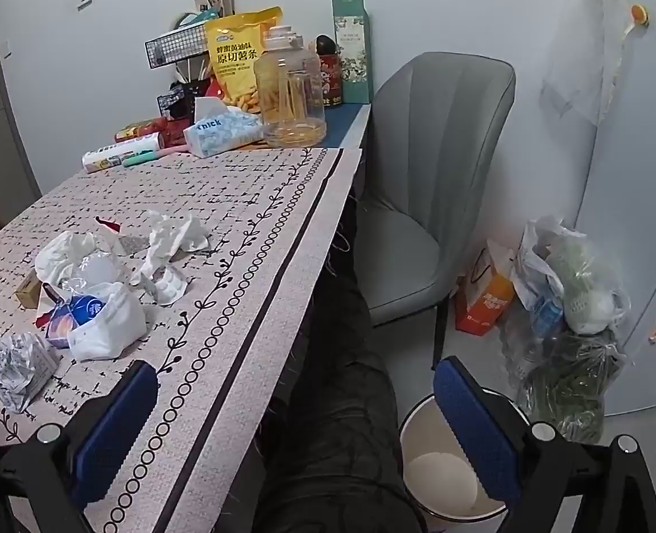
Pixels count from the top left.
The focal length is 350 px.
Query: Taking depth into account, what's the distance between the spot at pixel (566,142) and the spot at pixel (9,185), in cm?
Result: My estimate is 256.4 cm.
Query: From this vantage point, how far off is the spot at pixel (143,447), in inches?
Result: About 7.4 in.
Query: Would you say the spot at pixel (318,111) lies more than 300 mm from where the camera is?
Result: Yes.
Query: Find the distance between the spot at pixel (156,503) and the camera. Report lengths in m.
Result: Roughly 0.157 m from the viewpoint.
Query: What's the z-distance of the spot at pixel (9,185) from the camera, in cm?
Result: Depth: 130.2 cm.
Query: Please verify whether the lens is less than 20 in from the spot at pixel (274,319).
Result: Yes.
